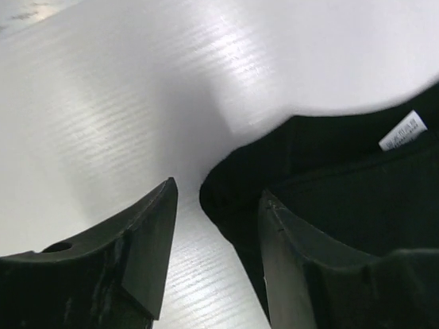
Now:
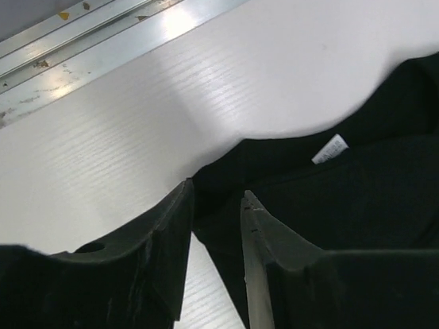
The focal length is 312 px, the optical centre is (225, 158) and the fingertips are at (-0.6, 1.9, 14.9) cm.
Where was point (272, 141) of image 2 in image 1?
[329, 119]
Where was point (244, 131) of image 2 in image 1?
[290, 106]
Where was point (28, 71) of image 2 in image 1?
out of view
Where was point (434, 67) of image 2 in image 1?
out of view
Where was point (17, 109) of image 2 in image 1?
[8, 27]
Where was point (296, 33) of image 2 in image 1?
out of view
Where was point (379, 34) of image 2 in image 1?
out of view
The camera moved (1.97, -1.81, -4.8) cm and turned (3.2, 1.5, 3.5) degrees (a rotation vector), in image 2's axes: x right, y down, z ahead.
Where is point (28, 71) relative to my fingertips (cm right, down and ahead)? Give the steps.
Match in image 1: out of view, so can't triangulate
Depth by eye ≈ 19.0 cm
Right of the camera ≈ -12.2 cm
Down from the camera ≈ -5.4 cm
Offset = (right, down, depth) - fingertips = (-12.2, -5.4, 19.0) - (-0.6, 1.9, 14.9) = (-11.6, -7.3, 4.1) cm
Between the fingers? no
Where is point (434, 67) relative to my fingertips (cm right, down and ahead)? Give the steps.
Match in image 1: out of view, so can't triangulate
Depth by eye ≈ 21.2 cm
Right of the camera ≈ 14.4 cm
Down from the camera ≈ -6.3 cm
Offset = (right, down, depth) - fingertips = (14.4, -6.3, 21.2) - (-0.6, 1.9, 14.9) = (15.0, -8.2, 6.3) cm
Between the fingers? no
